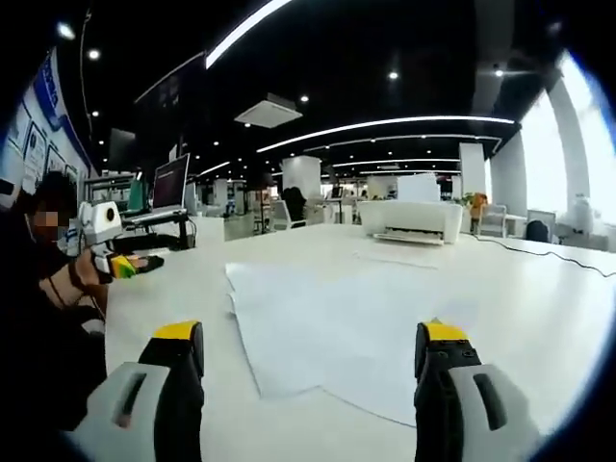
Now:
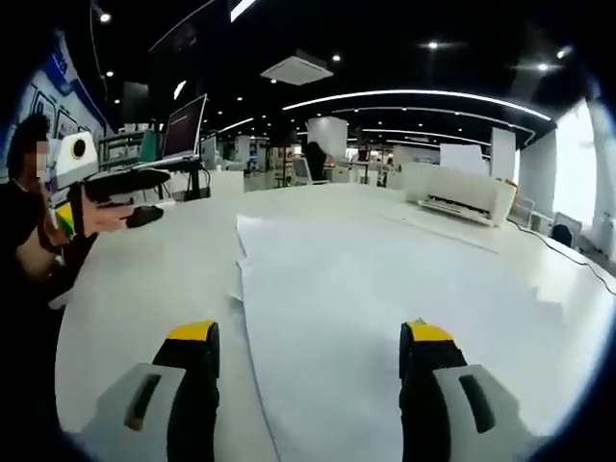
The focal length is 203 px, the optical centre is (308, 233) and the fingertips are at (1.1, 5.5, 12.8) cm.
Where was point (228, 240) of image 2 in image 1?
[219, 280]
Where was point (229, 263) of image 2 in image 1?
[224, 295]
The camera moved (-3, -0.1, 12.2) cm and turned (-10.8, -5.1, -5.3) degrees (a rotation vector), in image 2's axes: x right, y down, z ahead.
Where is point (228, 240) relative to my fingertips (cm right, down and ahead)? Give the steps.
In image 1: (219, 280)
Lens distortion: too large to triangulate
Estimated depth ~ 27.6 cm
Right of the camera ~ -11.5 cm
Down from the camera ~ 0.9 cm
From the fingertips = (right, down, depth) - fingertips = (-11.5, 0.9, 27.6) - (1.1, 5.5, 12.8) = (-12.6, -4.6, 14.8) cm
Would the fingertips close on that exact spot? no
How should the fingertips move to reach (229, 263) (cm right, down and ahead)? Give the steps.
In image 1: (224, 295)
Lens distortion: too large to triangulate
Estimated depth ~ 21.5 cm
Right of the camera ~ -8.9 cm
Down from the camera ~ 3.3 cm
From the fingertips = (right, down, depth) - fingertips = (-8.9, 3.3, 21.5) - (1.1, 5.5, 12.8) = (-10.0, -2.2, 8.7) cm
Would the fingertips close on that exact spot? no
